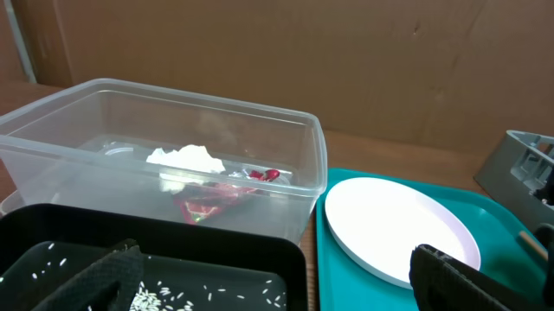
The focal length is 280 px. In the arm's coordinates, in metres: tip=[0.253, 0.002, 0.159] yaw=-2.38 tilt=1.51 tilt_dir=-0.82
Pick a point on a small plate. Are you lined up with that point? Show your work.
Small plate: at (385, 218)
Going straight down, the gripper lands: below the image
Gap right in the image ≈ 0.174 m
Gap up in the image ≈ 0.219 m
Image right, in the arm's axes = (cos(yaw), sin(yaw)) = (cos(-2.38), sin(-2.38)) = (-0.724, -0.690)
Image up, in the arm's axes = (-sin(yaw), cos(yaw)) = (0.690, -0.724)
Move = gap right × image right + gap up × image up = 0.174 × (-0.724, -0.690) + 0.219 × (0.690, -0.724) = (0.025, -0.279) m
New position = tip + move = (0.253, 0.002) + (0.025, -0.279) = (0.278, -0.277) m
Distance to move = √(0.025² + (-0.279)²) = 0.280 m
Lined up (within 0.02 m)? 0.280 ≥ 0.02, so no
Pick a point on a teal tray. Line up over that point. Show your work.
Teal tray: at (352, 290)
Going straight down, the gripper lands: below the image
Gap right in the image ≈ 0.106 m
Gap up in the image ≈ 0.111 m
Image right, in the arm's axes = (cos(yaw), sin(yaw)) = (cos(-2.38), sin(-2.38)) = (-0.724, -0.690)
Image up, in the arm's axes = (-sin(yaw), cos(yaw)) = (0.690, -0.724)
Move = gap right × image right + gap up × image up = 0.106 × (-0.724, -0.690) + 0.111 × (0.690, -0.724) = (0.000, -0.154) m
New position = tip + move = (0.253, 0.002) + (0.000, -0.154) = (0.253, -0.152) m
Distance to move = √(0.000² + (-0.154)²) = 0.154 m
Lined up already (within 0.02 m)? 0.154 ≥ 0.02, so no
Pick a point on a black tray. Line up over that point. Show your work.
Black tray: at (199, 256)
Going straight down, the gripper lands: below the image
Gap right in the image ≈ -0.050 m
Gap up in the image ≈ 0.125 m
Image right, in the arm's axes = (cos(yaw), sin(yaw)) = (cos(-2.38), sin(-2.38)) = (-0.724, -0.690)
Image up, in the arm's axes = (-sin(yaw), cos(yaw)) = (0.690, -0.724)
Move = gap right × image right + gap up × image up = -0.050 × (-0.724, -0.690) + 0.125 × (0.690, -0.724) = (0.122, -0.056) m
New position = tip + move = (0.253, 0.002) + (0.122, -0.056) = (0.375, -0.054) m
Distance to move = √(0.122² + (-0.056)²) = 0.134 m
Lined up already (within 0.02 m)? 0.134 ≥ 0.02, so no
